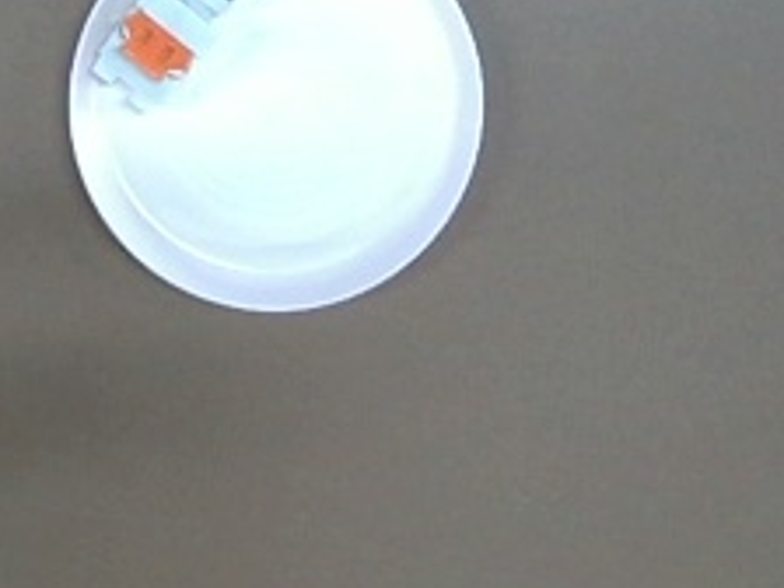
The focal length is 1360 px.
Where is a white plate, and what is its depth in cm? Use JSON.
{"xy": [306, 159], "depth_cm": 62.1}
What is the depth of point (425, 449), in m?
0.637
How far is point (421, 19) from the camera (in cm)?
60.8
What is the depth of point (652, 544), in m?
0.639
